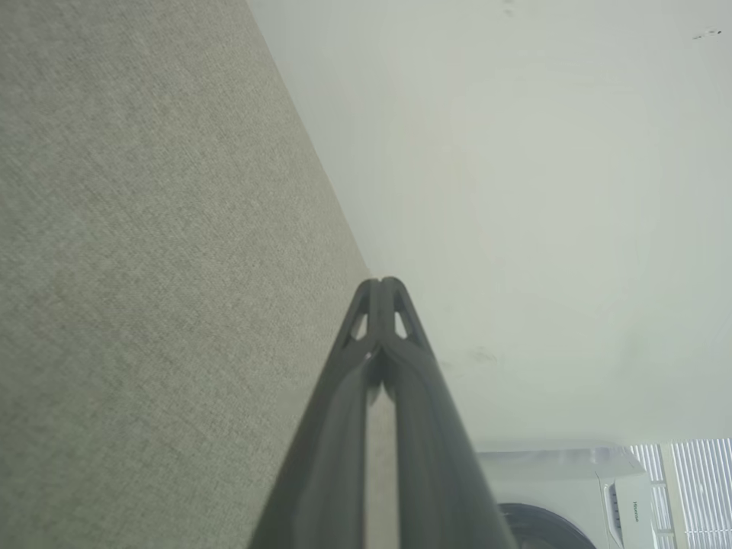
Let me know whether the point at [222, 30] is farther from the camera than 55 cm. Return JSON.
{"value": false}

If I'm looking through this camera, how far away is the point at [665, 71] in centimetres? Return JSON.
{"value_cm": 48.0}

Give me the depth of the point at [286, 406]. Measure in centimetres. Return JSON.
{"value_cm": 26.2}

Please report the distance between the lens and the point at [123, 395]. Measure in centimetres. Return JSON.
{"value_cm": 16.3}

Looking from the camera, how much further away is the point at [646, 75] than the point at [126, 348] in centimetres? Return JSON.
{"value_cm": 32.2}

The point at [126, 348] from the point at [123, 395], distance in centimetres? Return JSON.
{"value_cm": 1.9}

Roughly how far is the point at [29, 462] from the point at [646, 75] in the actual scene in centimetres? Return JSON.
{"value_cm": 71.8}

